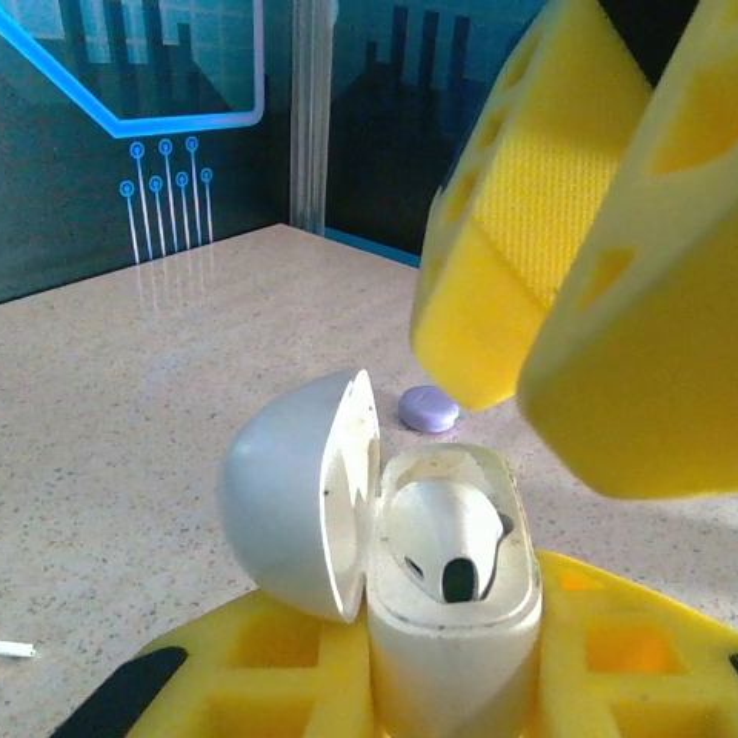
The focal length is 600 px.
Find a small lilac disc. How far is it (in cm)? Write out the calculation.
Position in the image: (428, 406)
Endpoints: (397, 409), (458, 409)
Apparent span = 458 − 397 = 61 px
Real span ≈ 5.0 cm
Depth = focal length × real span ÷ apparent span = 600 × 5.0 ÷ 61 = 49.2 cm
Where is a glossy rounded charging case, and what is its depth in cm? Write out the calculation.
Position in the image: (455, 608)
Endpoints: (274, 401), (533, 697)
Apparent span = √((533 − 274)² + (697 − 401)²) = 393 px
Real span ≈ 4.5 cm
Depth = focal length × real span ÷ apparent span = 600 × 4.5 ÷ 393 = 6.9 cm
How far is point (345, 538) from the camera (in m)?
0.07
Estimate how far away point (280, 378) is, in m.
0.52
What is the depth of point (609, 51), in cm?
8.9
